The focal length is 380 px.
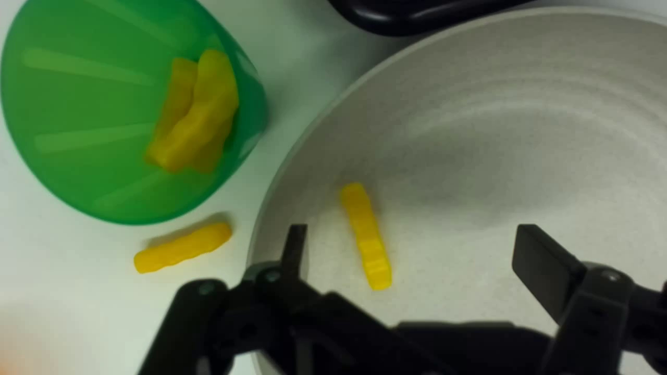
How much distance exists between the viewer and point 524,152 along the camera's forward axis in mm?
183

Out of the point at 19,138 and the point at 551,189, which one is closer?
the point at 19,138

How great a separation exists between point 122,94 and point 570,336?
0.18 meters

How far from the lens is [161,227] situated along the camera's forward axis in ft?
0.69

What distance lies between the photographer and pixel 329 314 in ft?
0.30

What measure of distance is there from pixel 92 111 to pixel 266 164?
79 mm

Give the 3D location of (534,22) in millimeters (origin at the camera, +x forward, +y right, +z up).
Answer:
(144, 75, 63)

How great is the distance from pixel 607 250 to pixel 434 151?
99 mm

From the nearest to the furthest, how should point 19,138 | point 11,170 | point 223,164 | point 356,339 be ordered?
point 356,339 < point 19,138 < point 223,164 < point 11,170

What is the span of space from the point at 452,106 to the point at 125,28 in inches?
5.45

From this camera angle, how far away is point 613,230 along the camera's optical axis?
187 mm

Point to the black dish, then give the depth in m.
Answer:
(417, 18), 0.152 m

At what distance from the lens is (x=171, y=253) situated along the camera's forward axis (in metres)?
0.20

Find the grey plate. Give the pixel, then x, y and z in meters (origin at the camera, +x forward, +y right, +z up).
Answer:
(495, 155), at (0.184, 0.077, 0.016)

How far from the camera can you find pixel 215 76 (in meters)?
0.16

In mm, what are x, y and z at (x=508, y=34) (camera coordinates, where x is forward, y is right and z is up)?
(150, 67, 61)

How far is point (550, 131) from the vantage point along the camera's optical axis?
180 mm

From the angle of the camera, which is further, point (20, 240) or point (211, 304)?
point (20, 240)

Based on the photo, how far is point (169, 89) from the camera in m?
0.17
